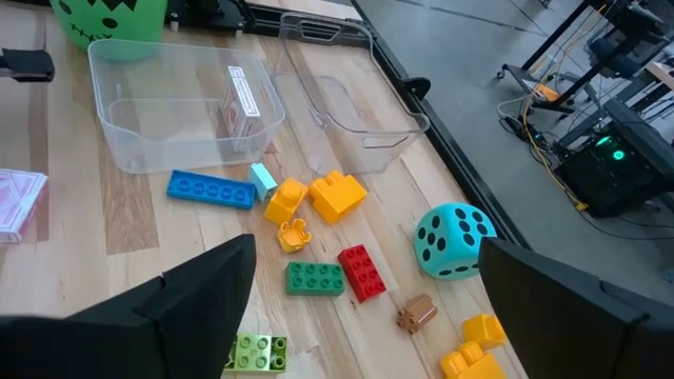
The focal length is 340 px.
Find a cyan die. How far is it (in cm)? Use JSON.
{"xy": [453, 227], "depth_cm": 43.4}
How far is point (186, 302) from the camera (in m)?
0.07
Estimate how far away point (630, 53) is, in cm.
308.7
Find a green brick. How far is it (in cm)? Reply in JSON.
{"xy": [312, 278], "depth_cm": 38.5}
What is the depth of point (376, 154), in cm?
50.3
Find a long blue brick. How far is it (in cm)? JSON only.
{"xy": [197, 187], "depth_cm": 40.2}
